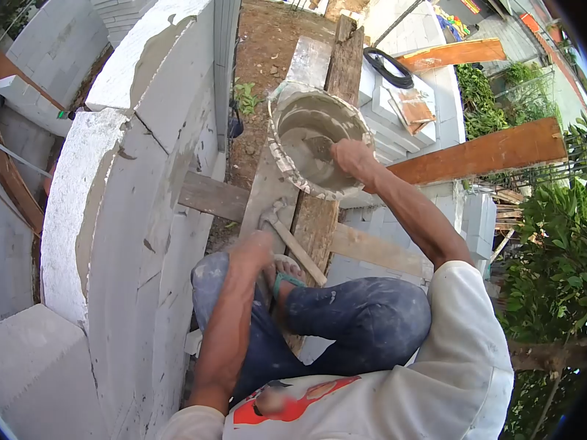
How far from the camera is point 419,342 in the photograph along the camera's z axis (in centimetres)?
24.3

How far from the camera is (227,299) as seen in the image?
0.361 meters

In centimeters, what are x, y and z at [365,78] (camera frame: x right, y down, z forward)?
(57.7, -108.0, 143.2)

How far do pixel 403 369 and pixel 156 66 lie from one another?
476 mm

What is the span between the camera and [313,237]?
2.335ft

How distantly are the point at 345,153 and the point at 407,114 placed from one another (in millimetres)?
1246

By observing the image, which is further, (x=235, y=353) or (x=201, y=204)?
(x=201, y=204)

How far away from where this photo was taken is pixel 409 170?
1.702 m

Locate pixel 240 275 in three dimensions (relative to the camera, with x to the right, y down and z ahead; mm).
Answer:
(-92, 98, 382)

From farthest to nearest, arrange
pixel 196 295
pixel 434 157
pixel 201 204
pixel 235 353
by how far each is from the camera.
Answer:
pixel 434 157, pixel 201 204, pixel 196 295, pixel 235 353

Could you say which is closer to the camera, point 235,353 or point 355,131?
point 235,353

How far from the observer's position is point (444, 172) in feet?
4.307

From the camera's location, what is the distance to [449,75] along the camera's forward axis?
130.9 cm

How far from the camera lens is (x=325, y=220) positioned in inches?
28.39

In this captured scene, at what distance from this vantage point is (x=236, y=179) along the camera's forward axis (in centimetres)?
234.1

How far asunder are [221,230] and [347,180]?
1.892 meters

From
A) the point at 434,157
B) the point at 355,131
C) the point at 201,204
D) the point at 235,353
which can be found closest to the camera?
the point at 235,353

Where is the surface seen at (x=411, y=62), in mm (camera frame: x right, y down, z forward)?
(1213, -1556, 1624)

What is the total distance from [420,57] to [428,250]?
7.682ft

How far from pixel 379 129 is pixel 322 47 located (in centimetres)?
100.2

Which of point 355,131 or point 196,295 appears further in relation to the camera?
point 355,131

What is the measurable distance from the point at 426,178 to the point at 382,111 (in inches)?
23.06

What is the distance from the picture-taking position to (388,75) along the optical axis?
1.266m
